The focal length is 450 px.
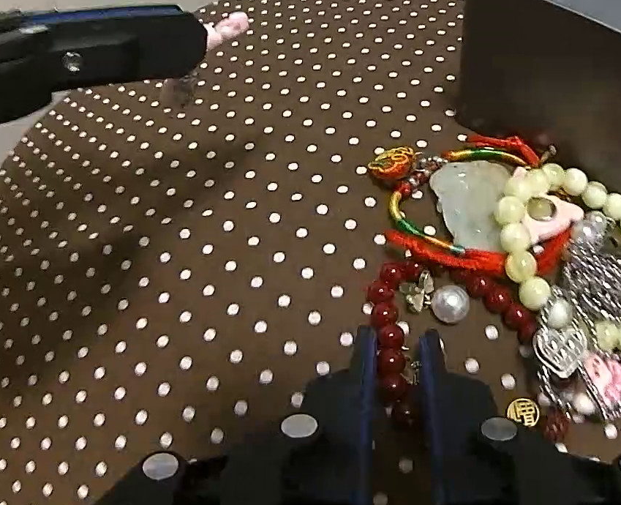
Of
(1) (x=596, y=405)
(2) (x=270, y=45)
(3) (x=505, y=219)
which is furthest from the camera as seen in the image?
(2) (x=270, y=45)

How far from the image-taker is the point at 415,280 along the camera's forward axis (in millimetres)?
136

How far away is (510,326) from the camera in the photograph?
12.4 cm

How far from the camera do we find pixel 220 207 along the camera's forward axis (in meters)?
0.17

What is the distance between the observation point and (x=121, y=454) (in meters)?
0.12

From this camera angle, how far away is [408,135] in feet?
0.57

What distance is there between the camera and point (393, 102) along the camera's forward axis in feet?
0.61

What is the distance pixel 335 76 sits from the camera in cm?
20.1

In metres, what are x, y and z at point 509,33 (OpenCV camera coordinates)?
(0.063, -0.073, 0.126)

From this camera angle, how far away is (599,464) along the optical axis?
0.207ft

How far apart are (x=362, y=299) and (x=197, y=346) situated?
54 millimetres

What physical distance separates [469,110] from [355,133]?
0.05m

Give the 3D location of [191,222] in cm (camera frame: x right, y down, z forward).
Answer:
(-4.5, -1.1, 16.5)

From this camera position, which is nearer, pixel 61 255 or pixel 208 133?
pixel 61 255

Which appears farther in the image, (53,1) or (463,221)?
(53,1)

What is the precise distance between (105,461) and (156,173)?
0.12 metres

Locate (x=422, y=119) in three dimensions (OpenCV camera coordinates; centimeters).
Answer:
(4.5, -5.5, 17.7)

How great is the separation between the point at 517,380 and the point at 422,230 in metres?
0.06

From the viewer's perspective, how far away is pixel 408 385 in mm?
119

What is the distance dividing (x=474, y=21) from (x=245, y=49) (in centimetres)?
13.5

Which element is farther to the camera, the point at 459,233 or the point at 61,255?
the point at 61,255

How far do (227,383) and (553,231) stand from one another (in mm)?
111

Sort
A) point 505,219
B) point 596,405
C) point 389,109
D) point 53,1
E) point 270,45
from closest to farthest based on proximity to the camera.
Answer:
point 596,405, point 505,219, point 389,109, point 270,45, point 53,1
